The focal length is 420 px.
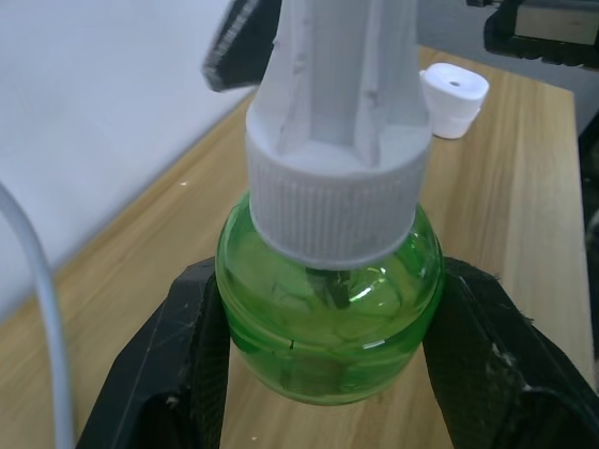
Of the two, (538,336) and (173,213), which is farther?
(173,213)

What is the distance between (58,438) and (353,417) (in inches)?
4.71

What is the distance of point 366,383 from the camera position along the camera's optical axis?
0.249 feet

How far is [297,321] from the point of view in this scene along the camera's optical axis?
68 mm

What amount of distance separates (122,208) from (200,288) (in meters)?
0.20

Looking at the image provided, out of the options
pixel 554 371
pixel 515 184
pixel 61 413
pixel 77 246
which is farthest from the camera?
pixel 515 184

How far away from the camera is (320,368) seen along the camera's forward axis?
0.07 metres

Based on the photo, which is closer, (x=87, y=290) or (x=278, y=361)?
(x=278, y=361)

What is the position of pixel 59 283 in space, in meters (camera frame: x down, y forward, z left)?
(0.030, 0.204, 0.119)

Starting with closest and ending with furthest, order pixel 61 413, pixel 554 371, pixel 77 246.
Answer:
1. pixel 554 371
2. pixel 61 413
3. pixel 77 246

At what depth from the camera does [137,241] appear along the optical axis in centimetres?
23.2

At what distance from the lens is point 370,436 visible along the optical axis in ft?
0.58

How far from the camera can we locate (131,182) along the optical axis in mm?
254

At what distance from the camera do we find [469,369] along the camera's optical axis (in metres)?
0.07

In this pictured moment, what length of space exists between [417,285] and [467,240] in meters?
0.22

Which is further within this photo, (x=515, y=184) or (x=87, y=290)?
(x=515, y=184)

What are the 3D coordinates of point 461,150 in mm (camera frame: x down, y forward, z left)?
(-61, 348, -133)

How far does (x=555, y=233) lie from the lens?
0.29 metres

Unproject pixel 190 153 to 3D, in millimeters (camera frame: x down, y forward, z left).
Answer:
(-49, 291, 76)

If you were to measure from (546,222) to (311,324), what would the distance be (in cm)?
28.2

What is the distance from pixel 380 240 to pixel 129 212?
8.45 inches

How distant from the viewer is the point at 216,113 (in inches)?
12.79

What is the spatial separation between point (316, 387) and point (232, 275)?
0.083 ft
